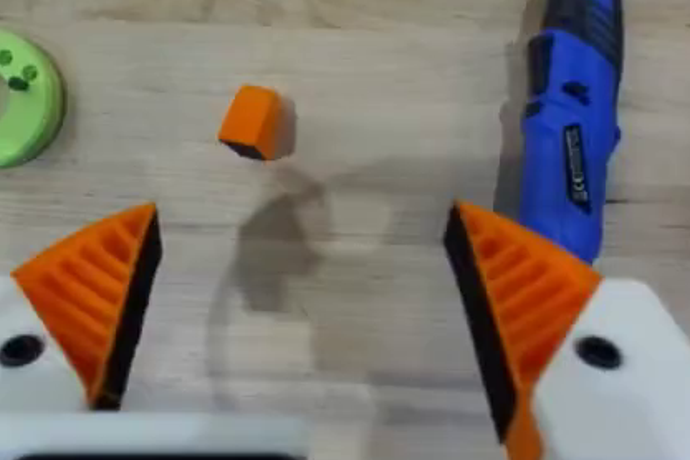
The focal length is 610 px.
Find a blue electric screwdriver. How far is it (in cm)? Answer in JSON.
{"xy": [576, 47], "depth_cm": 35.0}
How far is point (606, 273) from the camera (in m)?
0.380
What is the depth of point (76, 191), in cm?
39.4
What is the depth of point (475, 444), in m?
0.378
